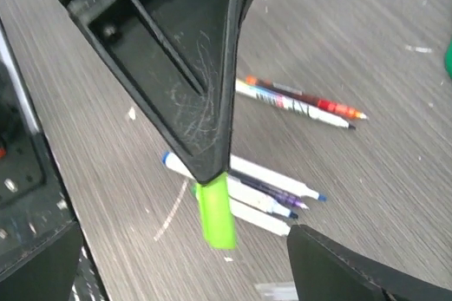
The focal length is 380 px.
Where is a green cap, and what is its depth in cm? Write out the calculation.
Location: (212, 193)
Edge pixels: (210, 182), (220, 248)
Span in pixels = √((220 − 210)² + (248 − 182)²) = 67 px
True span ≈ 2.8 cm
Distance from the camera = focal length × true span / span in pixels = 380 × 2.8 / 67 = 15.9 cm
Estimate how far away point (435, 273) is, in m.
0.291
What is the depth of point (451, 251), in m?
0.293
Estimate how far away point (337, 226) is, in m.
0.320
